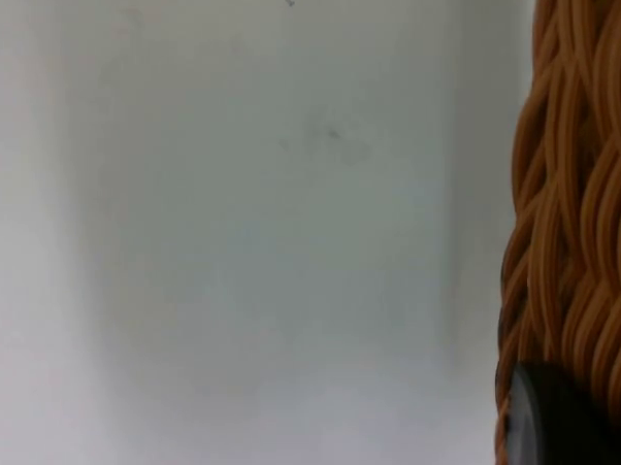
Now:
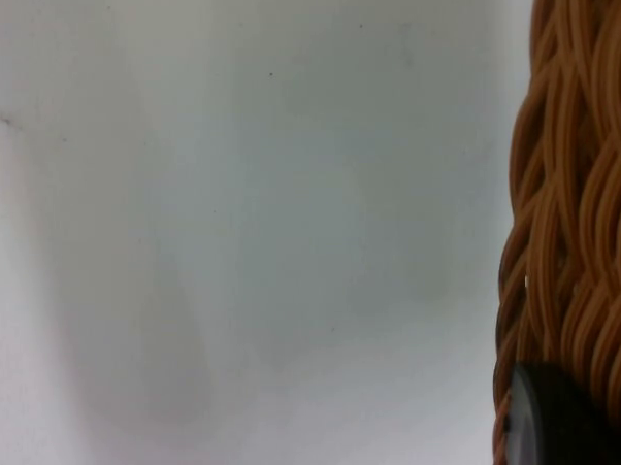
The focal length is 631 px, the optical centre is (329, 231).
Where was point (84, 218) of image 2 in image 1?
[365, 214]
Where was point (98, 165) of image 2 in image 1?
[380, 176]
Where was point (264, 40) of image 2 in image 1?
[506, 90]
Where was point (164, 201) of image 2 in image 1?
[418, 208]
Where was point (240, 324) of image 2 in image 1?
[455, 311]
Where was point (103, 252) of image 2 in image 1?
[373, 241]
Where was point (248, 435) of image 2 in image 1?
[448, 403]
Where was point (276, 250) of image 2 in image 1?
[490, 255]
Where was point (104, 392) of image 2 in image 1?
[357, 349]
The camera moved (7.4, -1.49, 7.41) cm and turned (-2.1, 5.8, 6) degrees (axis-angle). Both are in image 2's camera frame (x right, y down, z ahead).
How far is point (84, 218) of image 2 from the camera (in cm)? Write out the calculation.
Same point in image 1: (365, 214)
Lens distortion: small
Without the rotation = (365, 214) rotated by (2.1, -5.8, -6) degrees = (298, 191)
Shift in x = 298 - 84 = 214 px
Pixels from centre = 298 - 329 = -31 px
Depth = (focal length * move right - pixels from centre * move ahead) / shift = (631 * 7.4 - (-31) * 7.41) / 214 = (4669.4 - (-229.71)) / 214 = 4899.11 / 214 = 22.9 cm
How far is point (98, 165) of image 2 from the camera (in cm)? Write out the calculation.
Same point in image 1: (380, 176)
Lens distortion: small
Without the rotation = (380, 176) rotated by (2.1, -5.8, -6) degrees = (309, 151)
Shift in x = 309 - 98 = 211 px
Pixels from centre = 309 - 329 = -20 px
Depth = (focal length * move right - pixels from centre * move ahead) / shift = (631 * 7.4 - (-20) * 7.41) / 211 = (4669.4 - (-148.2)) / 211 = 4817.6 / 211 = 22.8 cm
